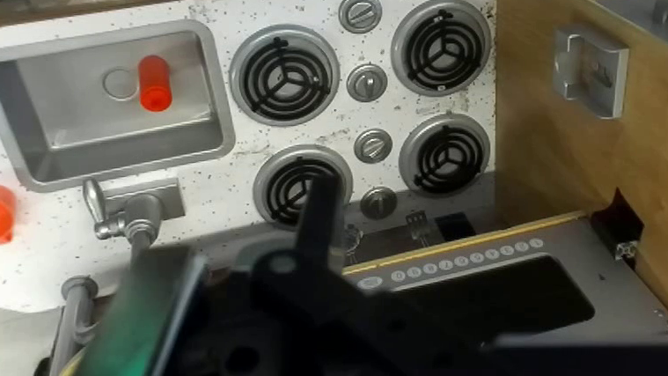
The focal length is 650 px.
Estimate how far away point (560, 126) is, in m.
0.674
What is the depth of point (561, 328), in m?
0.538
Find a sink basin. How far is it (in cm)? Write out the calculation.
Location: (81, 132)
Endpoints: (90, 35), (119, 175)
Size in pixels = √((119 − 90)² + (175 − 35)²) = 143 px
Real size ≈ 16.3 cm
Distance from the camera = focal length × real size / size in pixels = 650 × 16.3 / 143 = 74.1 cm
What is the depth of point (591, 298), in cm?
56.0
